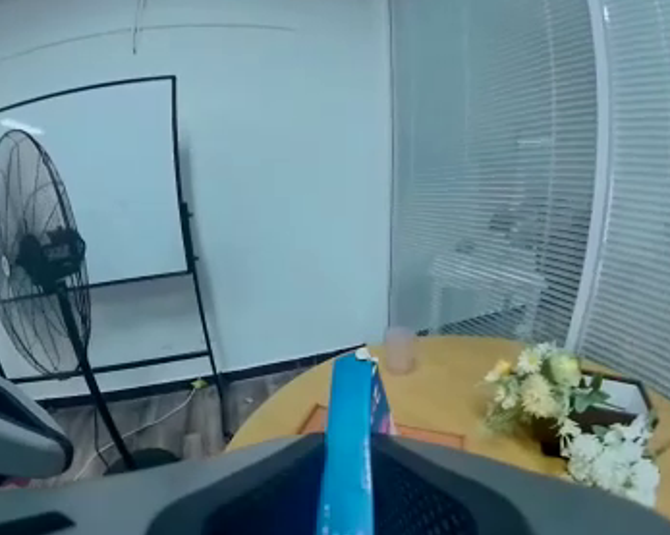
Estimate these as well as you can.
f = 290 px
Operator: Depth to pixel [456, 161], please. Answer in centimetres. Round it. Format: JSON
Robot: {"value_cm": 119}
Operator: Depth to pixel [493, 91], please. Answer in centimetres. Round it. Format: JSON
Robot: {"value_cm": 95}
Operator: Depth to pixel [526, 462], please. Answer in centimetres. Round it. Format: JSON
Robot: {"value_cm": 37}
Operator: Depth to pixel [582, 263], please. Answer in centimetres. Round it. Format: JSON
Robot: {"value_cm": 71}
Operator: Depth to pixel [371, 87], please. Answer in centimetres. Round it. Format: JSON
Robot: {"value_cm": 177}
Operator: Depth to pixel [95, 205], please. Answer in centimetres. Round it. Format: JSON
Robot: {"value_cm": 117}
